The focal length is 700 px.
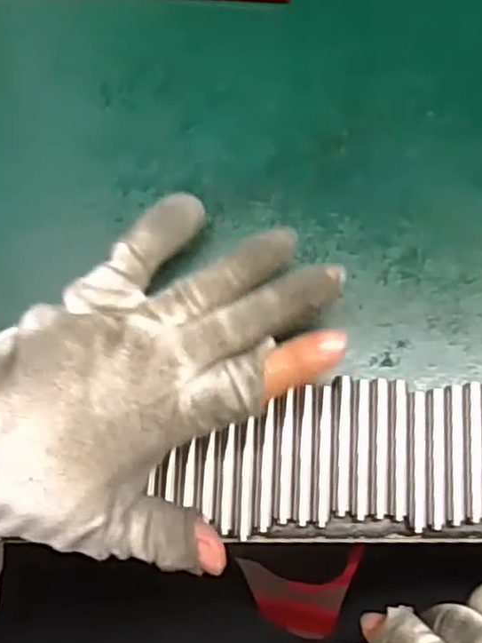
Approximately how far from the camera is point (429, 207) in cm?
32.1

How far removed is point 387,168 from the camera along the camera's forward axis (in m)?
0.327

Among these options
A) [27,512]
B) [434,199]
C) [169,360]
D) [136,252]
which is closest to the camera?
[27,512]

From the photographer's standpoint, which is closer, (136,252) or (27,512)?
(27,512)

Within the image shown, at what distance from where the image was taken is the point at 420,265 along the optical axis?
312 mm

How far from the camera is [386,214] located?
1.051ft

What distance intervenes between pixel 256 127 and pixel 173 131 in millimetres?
37

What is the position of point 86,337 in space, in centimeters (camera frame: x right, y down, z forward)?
(-5.6, 0.7, 26.0)

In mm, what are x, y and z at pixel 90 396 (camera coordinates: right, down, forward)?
(-52, 27, 245)

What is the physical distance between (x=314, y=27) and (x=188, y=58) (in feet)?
0.199

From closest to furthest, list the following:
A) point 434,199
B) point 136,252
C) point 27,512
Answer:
point 27,512
point 136,252
point 434,199

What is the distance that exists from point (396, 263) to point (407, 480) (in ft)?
0.331

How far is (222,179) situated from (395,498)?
16.6 centimetres

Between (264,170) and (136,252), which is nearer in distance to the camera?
(136,252)

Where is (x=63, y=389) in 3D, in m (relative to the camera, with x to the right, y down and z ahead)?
(-0.062, 0.024, 0.247)

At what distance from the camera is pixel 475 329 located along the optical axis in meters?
0.303

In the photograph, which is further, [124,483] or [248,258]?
[248,258]

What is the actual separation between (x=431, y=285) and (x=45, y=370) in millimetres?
167

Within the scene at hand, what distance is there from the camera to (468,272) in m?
0.311

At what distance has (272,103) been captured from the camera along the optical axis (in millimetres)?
338

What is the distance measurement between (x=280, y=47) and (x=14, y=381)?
0.660 ft

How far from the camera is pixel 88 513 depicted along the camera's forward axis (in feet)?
0.763

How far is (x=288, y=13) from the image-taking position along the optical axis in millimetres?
351
